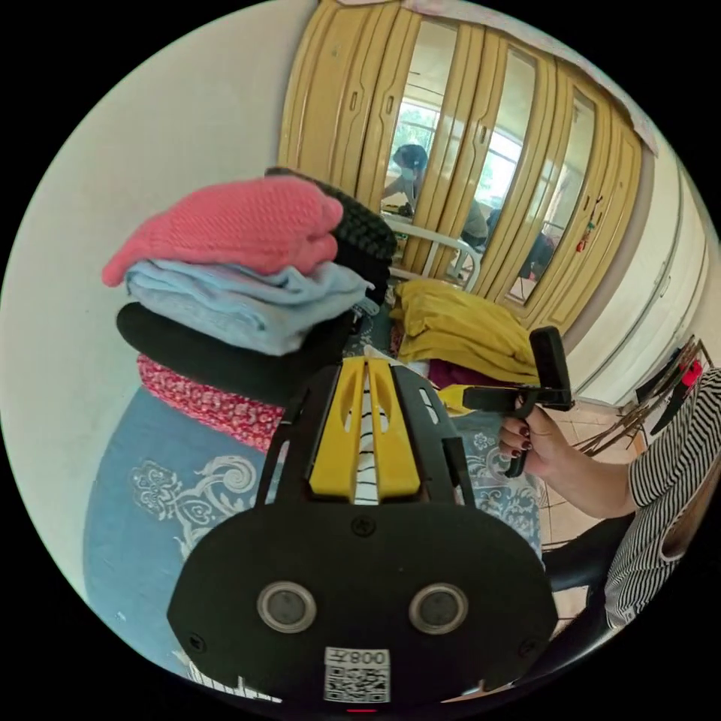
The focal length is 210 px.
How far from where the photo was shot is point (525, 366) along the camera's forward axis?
16.36 inches

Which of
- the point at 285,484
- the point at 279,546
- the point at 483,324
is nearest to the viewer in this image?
the point at 279,546

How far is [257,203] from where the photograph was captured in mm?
162

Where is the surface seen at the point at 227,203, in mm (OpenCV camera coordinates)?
(-144, -171, 153)

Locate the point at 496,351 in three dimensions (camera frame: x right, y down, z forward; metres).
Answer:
(0.300, -0.035, 0.423)

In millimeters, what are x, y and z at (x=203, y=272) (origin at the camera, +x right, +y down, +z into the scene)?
(-174, -103, 177)

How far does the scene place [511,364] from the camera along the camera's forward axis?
417 millimetres

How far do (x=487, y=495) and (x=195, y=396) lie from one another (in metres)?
0.596

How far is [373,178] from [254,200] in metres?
0.853

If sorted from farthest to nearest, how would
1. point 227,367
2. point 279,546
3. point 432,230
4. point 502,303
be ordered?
point 502,303 → point 432,230 → point 227,367 → point 279,546

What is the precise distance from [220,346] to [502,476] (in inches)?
23.94

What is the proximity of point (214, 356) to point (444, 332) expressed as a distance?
1.378 feet

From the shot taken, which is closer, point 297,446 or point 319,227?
point 297,446

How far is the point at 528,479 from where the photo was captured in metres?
0.392

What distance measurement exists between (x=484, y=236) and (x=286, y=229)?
108.8 cm

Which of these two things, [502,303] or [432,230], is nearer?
[432,230]

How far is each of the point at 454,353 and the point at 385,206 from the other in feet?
2.685

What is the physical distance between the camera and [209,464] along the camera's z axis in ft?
1.035

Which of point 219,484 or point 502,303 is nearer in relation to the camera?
point 219,484

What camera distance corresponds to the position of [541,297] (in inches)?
35.95

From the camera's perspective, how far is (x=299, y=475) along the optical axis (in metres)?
0.064

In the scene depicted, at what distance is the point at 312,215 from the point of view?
0.636 ft

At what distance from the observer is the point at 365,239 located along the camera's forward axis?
0.456 m
